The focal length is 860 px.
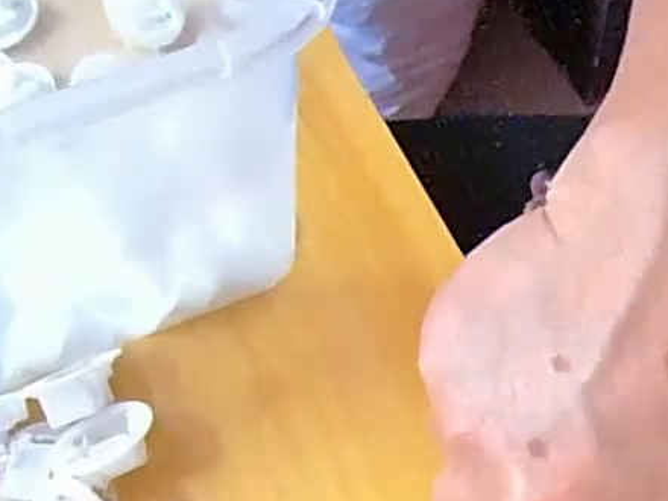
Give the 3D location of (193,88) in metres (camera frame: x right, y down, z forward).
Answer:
(-0.050, -0.057, 0.311)

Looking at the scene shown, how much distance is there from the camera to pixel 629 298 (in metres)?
0.173

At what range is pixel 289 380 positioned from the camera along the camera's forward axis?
292mm

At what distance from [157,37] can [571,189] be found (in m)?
0.223

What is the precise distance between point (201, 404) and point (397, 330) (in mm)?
71

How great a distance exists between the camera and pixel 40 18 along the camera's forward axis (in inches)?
15.06

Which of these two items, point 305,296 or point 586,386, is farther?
point 305,296

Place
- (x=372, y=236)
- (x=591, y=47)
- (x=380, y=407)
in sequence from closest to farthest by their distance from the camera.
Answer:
(x=380, y=407) → (x=372, y=236) → (x=591, y=47)

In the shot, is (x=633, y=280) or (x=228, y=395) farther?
(x=228, y=395)

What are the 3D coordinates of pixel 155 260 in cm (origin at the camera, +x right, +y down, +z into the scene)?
(-6.2, 0.3, 30.4)

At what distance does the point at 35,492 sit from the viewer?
26.7cm

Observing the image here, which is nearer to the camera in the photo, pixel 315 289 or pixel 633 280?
pixel 633 280

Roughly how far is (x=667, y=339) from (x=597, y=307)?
0.015 m

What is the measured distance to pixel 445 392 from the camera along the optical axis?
0.627 feet

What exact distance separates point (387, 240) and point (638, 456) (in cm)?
15.8

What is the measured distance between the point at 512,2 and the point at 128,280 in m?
0.765

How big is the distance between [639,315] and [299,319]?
0.494ft

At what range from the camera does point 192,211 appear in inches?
11.99

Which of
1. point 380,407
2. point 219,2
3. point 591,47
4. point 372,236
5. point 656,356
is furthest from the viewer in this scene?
point 591,47

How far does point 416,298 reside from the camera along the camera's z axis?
30.4cm

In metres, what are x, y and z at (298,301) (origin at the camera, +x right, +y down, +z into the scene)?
(-0.013, 0.018, 0.306)

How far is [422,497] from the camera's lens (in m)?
0.269

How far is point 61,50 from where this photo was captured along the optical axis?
0.374 meters
